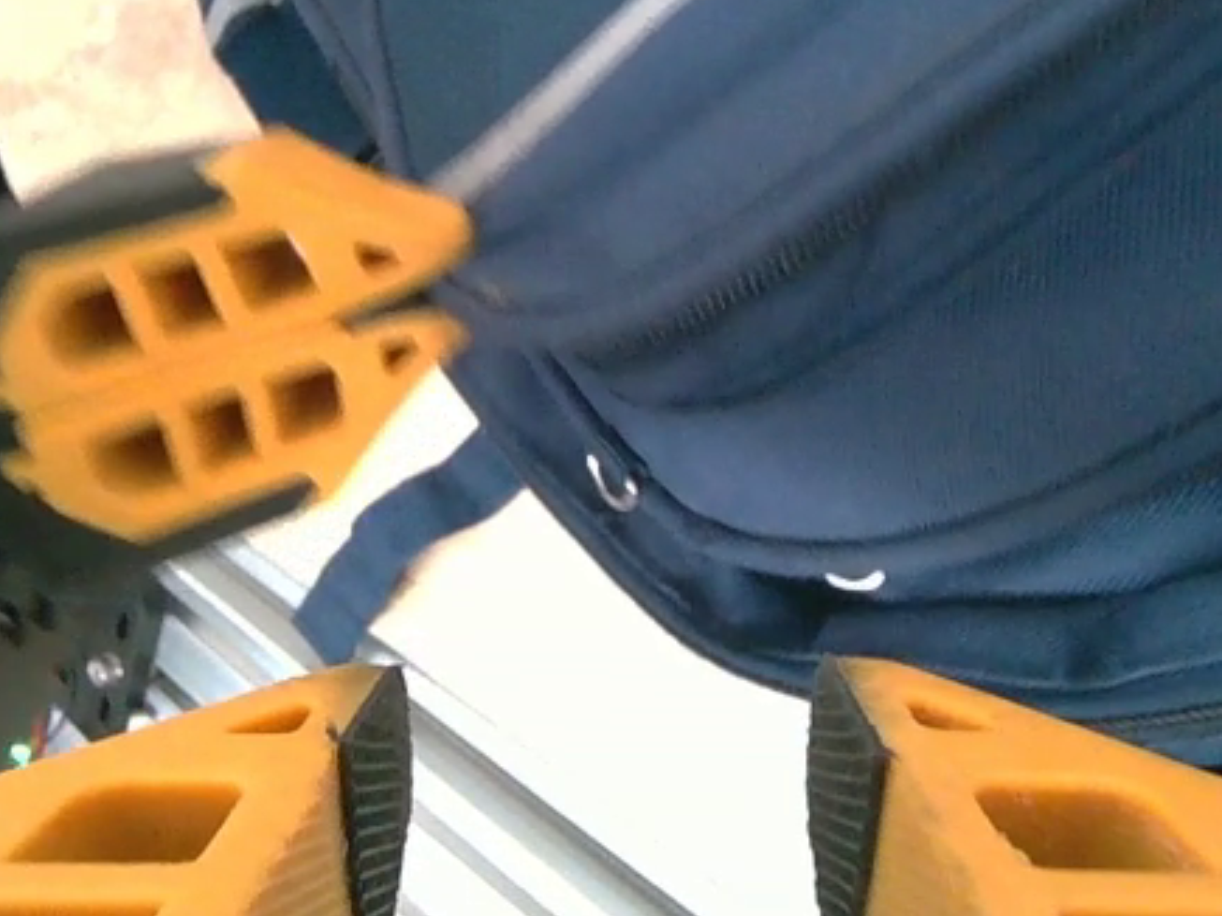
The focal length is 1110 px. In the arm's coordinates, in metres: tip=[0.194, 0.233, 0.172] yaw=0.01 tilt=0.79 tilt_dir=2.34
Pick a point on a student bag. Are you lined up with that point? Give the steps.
Student bag: pixel (976, 68)
Spot straight below the gripper: (931, 584)
Error right in the picture ≈ 0.018 m
Error up in the picture ≈ 0.066 m
Picture right, in the arm's axes = (cos(yaw), sin(yaw)) = (cos(0.01), sin(0.01)) = (1.000, 0.010)
Picture up, in the arm's axes = (-sin(yaw), cos(yaw)) = (-0.010, 1.000)
Move = error right × picture right + error up × picture up = 0.018 × (1.000, 0.010) + 0.066 × (-0.010, 1.000) = (0.017, 0.066) m
Goal = tip + move = (0.194, 0.233) + (0.017, 0.066) = (0.211, 0.299) m
Length of the move = √(0.017² + 0.066²) = 0.068 m
Lined up (within 0.02 m)? 0.068 ≥ 0.02, so no
